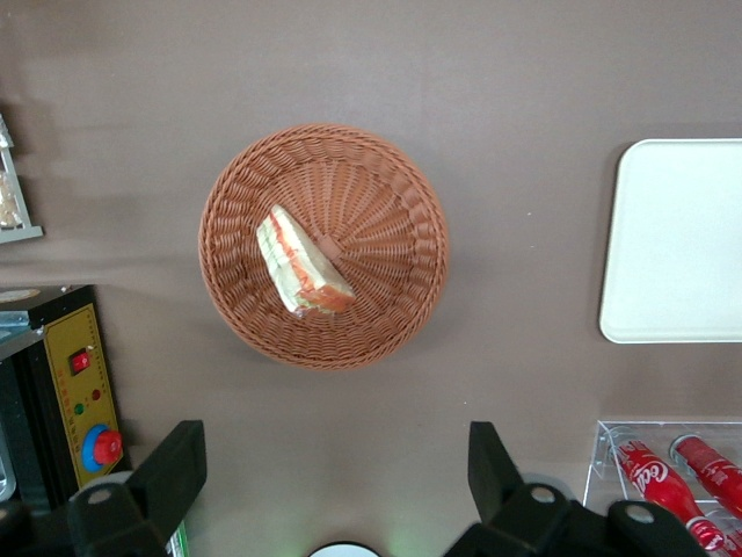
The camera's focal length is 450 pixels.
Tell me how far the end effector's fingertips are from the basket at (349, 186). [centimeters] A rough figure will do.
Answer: About 42 cm.
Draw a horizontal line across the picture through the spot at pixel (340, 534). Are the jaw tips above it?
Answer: Yes.
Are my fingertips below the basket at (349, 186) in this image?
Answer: Yes.
